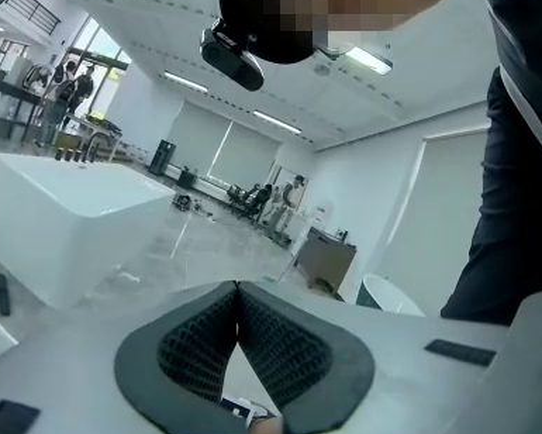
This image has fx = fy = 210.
What's the depth of the surface at (123, 258) in this frame?
1. 1.35 meters
2. 2.70 meters
1
Find the difference in distance from the camera, the surface at (109, 114) versus the surface at (166, 33).
1. 3.48 meters
2. 13.62 meters
3. 1.76 meters
4. 6.88 meters
3
is the surface at (148, 224) closer than 0.7 meters to the camera
1. Yes
2. No
2
